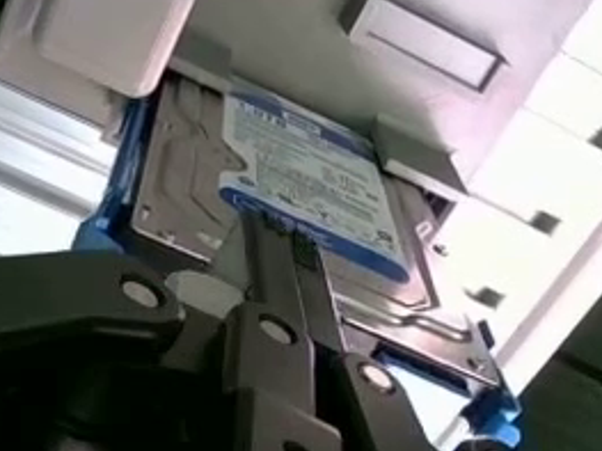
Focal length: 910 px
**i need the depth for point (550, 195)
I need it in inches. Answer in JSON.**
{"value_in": 15}

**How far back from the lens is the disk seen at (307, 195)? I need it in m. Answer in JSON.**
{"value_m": 0.27}

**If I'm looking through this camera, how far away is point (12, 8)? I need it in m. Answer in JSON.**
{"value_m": 0.29}

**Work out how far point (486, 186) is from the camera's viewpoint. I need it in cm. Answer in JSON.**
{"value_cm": 38}

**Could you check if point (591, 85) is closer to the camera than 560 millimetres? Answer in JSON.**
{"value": true}

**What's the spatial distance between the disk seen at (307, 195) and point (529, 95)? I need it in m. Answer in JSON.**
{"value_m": 0.13}

